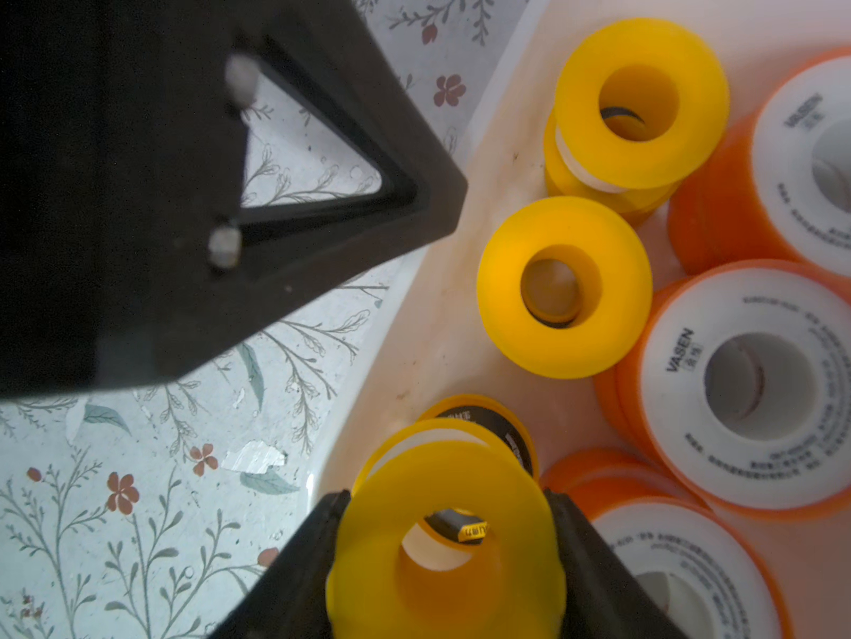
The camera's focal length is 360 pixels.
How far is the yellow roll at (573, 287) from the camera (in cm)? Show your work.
Physical size ≈ 5.7 cm
Edges: (476, 287), (651, 287)
Size in pixels = 651 - 476 = 175 px
Distance from the camera = focal length · physical size / size in pixels = 360 · 5.7 / 175 = 11.7 cm
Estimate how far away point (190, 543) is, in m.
0.175
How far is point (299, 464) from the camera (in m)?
0.172
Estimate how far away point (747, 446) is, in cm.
10.8
